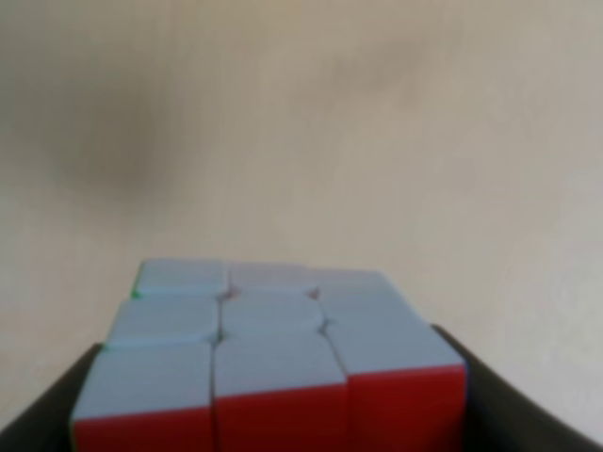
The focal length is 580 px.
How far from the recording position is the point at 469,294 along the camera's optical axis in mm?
304

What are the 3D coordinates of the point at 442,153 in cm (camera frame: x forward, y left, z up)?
(29.7, -6.9, 4.3)

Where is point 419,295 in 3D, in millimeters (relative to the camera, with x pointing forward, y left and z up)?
(299, -58, -30)

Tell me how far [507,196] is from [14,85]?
24.4 centimetres

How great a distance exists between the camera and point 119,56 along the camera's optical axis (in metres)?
0.267

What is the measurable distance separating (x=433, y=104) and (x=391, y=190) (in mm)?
49

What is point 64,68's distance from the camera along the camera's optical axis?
0.263 metres

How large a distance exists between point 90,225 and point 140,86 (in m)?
0.068

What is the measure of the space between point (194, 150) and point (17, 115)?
78 millimetres

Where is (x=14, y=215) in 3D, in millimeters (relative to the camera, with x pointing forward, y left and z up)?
(263, 131, 10)

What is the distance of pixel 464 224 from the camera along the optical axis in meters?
0.302

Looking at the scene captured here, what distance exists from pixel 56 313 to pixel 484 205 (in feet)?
0.712

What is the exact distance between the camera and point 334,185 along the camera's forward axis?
288mm

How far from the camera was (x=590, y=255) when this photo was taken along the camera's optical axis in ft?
1.035

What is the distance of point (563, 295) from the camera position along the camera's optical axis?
314 mm

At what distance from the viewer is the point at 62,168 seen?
265mm

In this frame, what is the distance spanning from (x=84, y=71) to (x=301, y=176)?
110 mm

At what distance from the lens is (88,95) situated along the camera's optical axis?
0.870 feet
